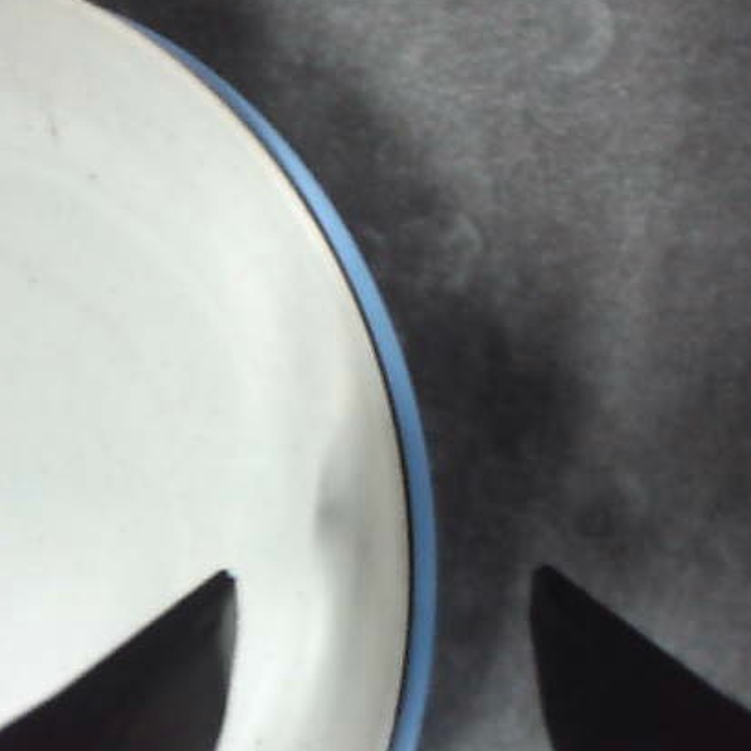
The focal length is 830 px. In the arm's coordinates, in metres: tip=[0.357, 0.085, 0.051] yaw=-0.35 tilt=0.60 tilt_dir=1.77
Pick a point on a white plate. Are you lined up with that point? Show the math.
White plate: pixel (19, 382)
Where the gripper would land if lowered straight down: (392, 594)
Gap right in the image ≈ -0.081 m
Gap up in the image ≈ 0.036 m
Image right, in the arm's axes = (cos(yaw), sin(yaw)) = (cos(-0.35), sin(-0.35)) = (0.939, -0.343)
Image up, in the arm's axes = (-sin(yaw), cos(yaw)) = (0.343, 0.939)
Move = gap right * image right + gap up * image up = -0.081 * (0.939, -0.343) + 0.036 * (0.343, 0.939) = (-0.064, 0.062) m
New position = tip + move = (0.357, 0.085) + (-0.064, 0.062) = (0.293, 0.147) m
Distance to move = sqrt((-0.064)^2 + 0.062^2) = 0.089 m
Lined up (within 0.02 m)? 0.089 >= 0.02, so no
